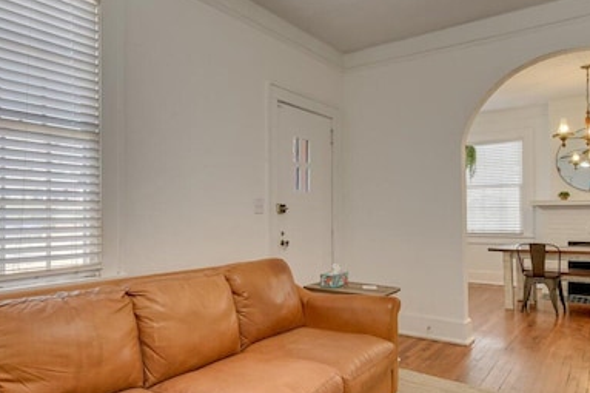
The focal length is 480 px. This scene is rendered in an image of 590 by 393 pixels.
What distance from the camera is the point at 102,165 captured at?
8.71 feet

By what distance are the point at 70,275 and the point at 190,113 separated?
4.33 ft

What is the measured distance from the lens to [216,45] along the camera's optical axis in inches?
137

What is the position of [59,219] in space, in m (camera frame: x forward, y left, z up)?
(2.46, 1.24, -0.12)

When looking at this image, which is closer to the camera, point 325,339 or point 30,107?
point 30,107

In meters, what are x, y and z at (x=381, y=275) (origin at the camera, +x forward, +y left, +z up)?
(4.93, -0.88, -0.79)

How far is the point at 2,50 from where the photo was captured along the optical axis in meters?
2.22

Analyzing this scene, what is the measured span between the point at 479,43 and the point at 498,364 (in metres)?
2.77

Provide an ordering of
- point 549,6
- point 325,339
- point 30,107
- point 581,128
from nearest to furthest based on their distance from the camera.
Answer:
1. point 30,107
2. point 325,339
3. point 549,6
4. point 581,128

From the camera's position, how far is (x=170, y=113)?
3.09 metres

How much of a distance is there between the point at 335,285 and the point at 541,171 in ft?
17.6

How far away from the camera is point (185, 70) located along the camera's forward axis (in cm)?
321

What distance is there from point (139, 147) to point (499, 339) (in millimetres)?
3768

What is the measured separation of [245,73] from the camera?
375 centimetres

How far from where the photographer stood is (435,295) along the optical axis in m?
4.62

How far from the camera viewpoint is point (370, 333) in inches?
119

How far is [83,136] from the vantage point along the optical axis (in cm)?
258

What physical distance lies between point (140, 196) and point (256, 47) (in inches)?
67.3

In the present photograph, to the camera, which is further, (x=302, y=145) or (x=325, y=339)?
(x=302, y=145)

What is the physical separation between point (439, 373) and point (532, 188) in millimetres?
4978

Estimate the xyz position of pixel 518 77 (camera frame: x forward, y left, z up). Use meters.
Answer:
(6.09, -2.84, 1.52)

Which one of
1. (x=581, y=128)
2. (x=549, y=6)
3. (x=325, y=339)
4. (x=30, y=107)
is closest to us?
(x=30, y=107)

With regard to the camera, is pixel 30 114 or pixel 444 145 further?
pixel 444 145
